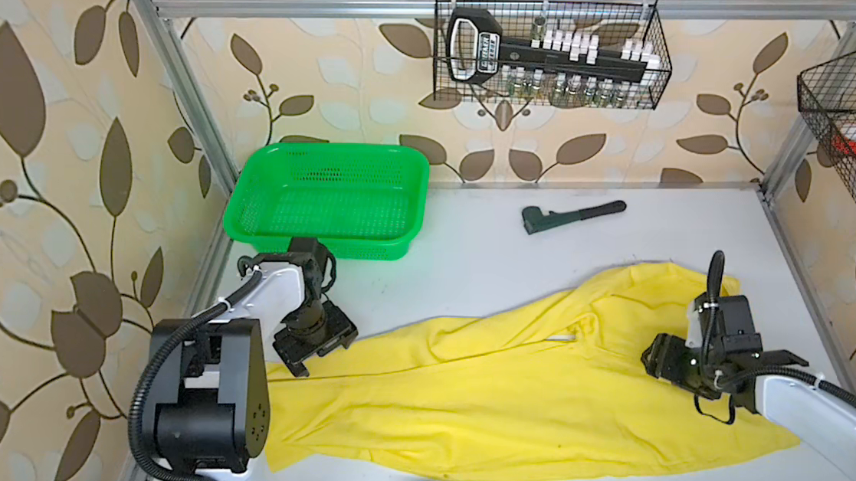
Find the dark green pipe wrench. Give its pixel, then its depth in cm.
(534, 220), 115.6 cm
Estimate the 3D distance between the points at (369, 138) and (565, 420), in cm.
67.3
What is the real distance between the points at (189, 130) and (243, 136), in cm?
10.3
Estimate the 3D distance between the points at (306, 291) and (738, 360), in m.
0.530
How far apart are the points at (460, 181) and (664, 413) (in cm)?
63.8
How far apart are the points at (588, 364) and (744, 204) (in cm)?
55.3
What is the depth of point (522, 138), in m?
1.165
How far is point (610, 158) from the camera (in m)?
1.210
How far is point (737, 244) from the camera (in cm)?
112.9
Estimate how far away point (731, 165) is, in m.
1.224
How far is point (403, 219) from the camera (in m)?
1.169
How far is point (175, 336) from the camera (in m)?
0.474
